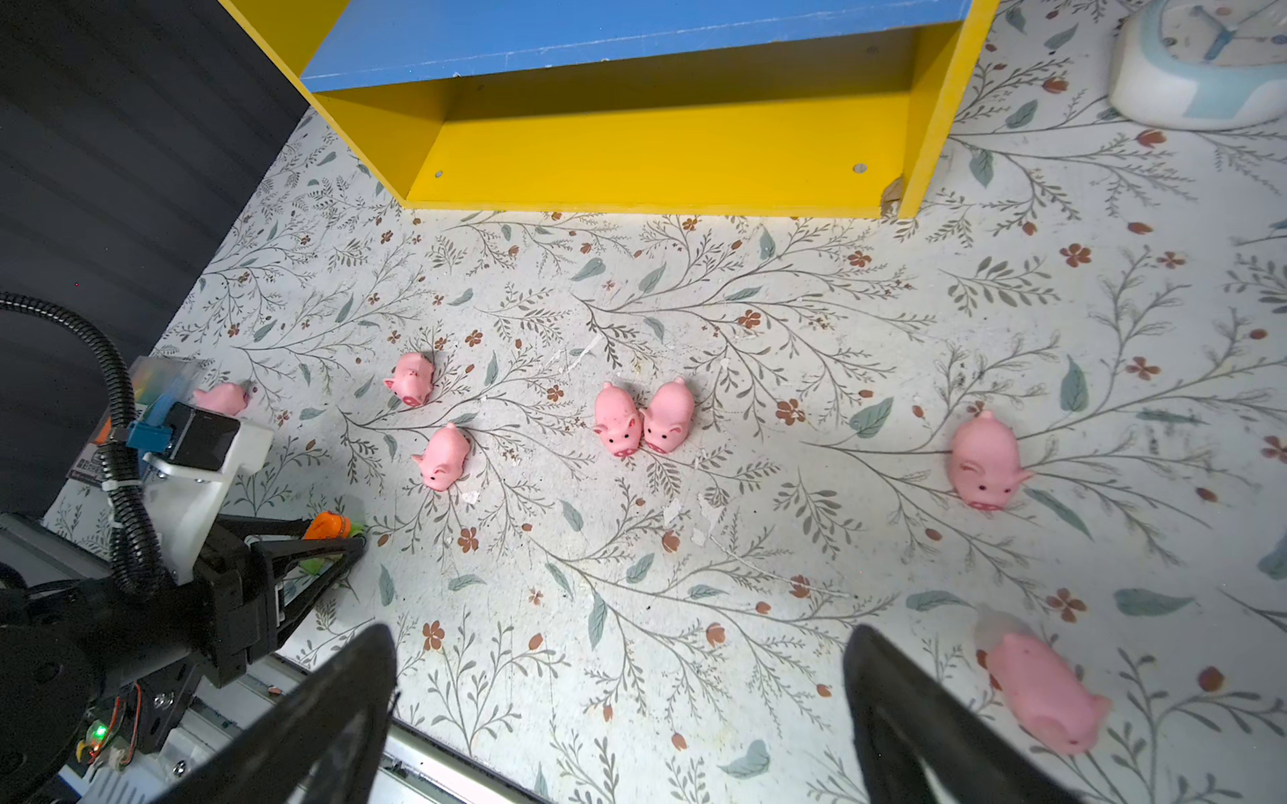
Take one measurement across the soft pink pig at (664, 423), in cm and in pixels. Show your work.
Actual size ≈ 4.6 cm
Endpoints: (649, 446), (688, 390)
Size in pixels = sqrt((688 - 649)^2 + (446 - 390)^2) = 68 px
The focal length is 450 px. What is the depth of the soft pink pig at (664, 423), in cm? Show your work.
Depth = focal length * actual size / size in pixels = 450 * 4.6 / 68 = 30.4 cm
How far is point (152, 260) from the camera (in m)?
0.604
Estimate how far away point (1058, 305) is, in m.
0.287
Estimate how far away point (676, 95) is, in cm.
44.0
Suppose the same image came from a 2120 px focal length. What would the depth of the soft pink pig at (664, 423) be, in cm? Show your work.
Depth = focal length * actual size / size in pixels = 2120 * 4.6 / 68 = 143.4 cm
